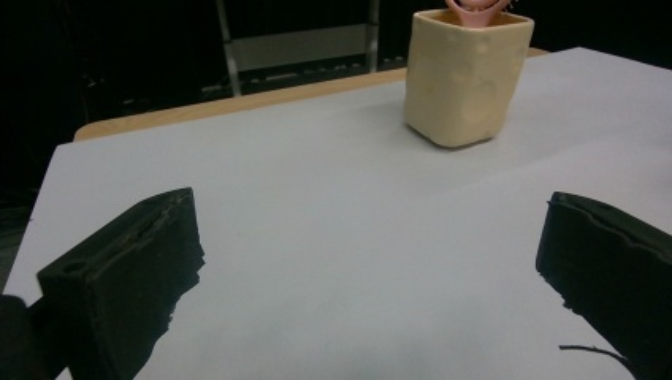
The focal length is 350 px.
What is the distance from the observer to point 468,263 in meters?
0.22

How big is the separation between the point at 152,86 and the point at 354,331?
176.2 cm

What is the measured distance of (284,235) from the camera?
0.25 metres

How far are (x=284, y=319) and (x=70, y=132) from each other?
1.45 meters

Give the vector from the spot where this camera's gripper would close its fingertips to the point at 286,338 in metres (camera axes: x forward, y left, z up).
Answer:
(0.072, 0.037, -0.073)

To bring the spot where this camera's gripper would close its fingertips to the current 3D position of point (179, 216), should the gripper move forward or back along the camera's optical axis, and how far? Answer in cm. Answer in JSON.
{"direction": "back", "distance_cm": 3.6}

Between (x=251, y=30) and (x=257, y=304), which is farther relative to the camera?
(x=251, y=30)

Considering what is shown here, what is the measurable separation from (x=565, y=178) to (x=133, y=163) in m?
0.39

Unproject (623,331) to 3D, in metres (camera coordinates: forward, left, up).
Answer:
(0.066, -0.056, -0.027)

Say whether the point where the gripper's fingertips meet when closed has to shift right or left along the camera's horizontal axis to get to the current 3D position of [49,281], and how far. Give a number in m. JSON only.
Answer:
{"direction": "left", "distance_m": 0.054}

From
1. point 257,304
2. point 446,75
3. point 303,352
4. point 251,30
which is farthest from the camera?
point 251,30

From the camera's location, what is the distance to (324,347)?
18.1cm

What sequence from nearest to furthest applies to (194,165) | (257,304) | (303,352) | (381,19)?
1. (303,352)
2. (257,304)
3. (194,165)
4. (381,19)

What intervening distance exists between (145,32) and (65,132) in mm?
553

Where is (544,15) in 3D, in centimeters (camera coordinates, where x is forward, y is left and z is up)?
(97.6, -59.5, 50.2)

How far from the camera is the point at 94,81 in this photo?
4.903 feet

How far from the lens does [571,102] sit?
1.390 ft

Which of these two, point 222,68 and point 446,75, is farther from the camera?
point 222,68

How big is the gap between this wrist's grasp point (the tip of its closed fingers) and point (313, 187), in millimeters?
181

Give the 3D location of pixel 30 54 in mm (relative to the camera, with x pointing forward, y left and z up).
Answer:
(1104, 985, 439)

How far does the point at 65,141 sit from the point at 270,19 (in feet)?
3.27

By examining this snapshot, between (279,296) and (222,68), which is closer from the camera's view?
(279,296)

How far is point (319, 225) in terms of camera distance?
0.835 feet

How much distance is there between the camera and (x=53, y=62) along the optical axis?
114.6 cm

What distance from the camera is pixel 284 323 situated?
0.631 feet

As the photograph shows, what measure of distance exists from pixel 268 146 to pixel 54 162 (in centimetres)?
20.6

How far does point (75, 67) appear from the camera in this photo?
1.18 metres
